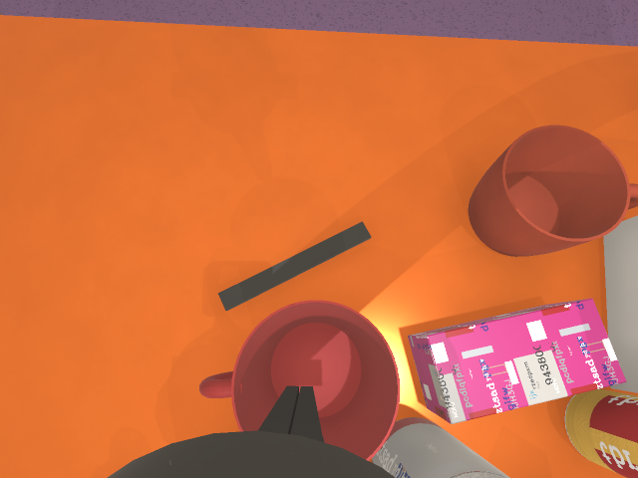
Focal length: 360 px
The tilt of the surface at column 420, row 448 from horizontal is 90°.
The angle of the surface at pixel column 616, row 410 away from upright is 0°.
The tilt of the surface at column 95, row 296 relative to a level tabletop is 0°.
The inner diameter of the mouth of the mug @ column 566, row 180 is 0.084 m.
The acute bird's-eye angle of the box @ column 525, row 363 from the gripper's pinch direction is 13°.
